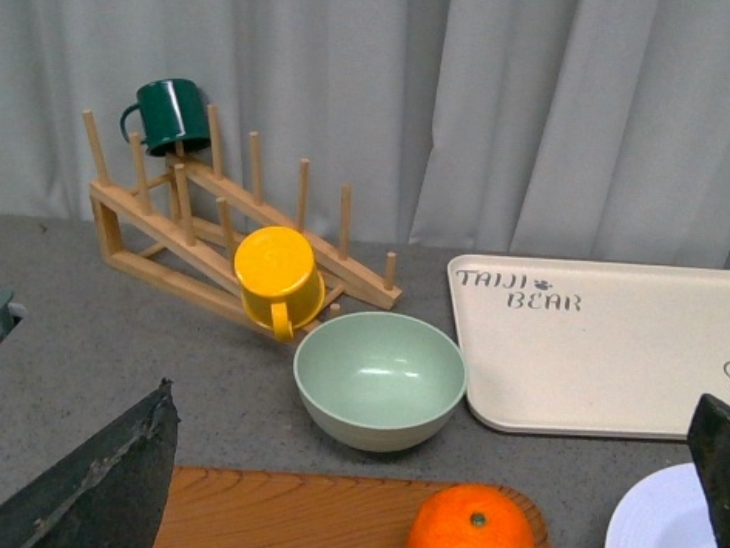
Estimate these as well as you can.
### distance camera the spot at pixel (165, 119)
It's roughly 666 millimetres from the lens.

### please estimate depth for the spot at pixel (570, 244)
It's 745 millimetres away.

### Estimate the distance between the camera and the spot at pixel (323, 274).
Estimated at 664 millimetres.

### At what distance from the camera does the spot at pixel (392, 59) appear?
That's 643 millimetres.

### How far is the spot at pixel (138, 471) to the spot at pixel (392, 59)?
Straight line: 615 millimetres.

### Give me the range from the camera to the spot at pixel (138, 471).
Its depth is about 83 millimetres.

